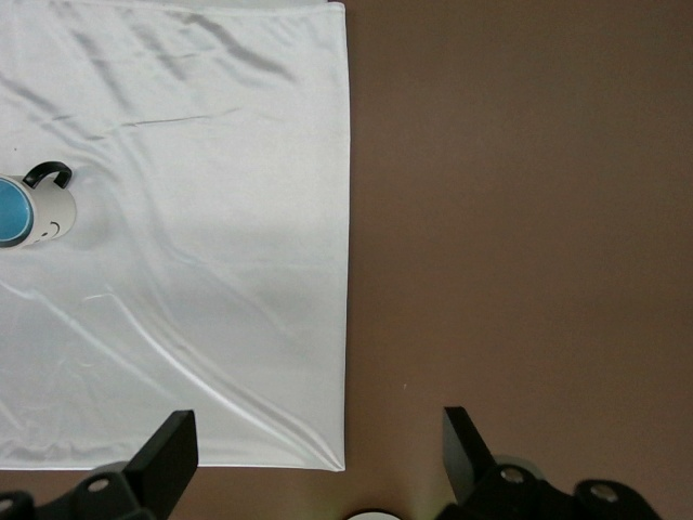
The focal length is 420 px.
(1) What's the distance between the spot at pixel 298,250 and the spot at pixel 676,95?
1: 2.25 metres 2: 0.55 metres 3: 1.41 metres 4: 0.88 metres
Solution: 2: 0.55 metres
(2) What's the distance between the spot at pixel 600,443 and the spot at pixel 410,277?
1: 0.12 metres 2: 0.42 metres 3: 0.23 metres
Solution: 2: 0.42 metres
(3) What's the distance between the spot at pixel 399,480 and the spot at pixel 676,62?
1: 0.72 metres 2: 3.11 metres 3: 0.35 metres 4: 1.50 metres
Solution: 1: 0.72 metres
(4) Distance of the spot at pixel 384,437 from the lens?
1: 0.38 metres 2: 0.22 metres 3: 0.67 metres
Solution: 3: 0.67 metres
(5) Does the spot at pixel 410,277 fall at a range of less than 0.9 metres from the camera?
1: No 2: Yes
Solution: 2: Yes
